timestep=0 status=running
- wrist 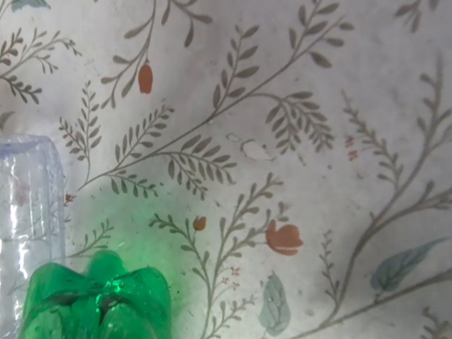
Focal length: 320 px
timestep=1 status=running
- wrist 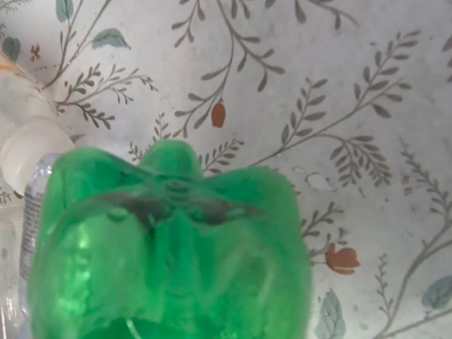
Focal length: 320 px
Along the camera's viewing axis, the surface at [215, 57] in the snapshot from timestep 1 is sixteen centimetres out.
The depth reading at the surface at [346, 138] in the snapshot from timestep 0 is eleven centimetres.
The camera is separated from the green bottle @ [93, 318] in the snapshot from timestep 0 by ten centimetres.
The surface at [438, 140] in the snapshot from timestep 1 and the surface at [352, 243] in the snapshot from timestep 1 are five centimetres apart.
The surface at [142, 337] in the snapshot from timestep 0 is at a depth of ten centimetres.
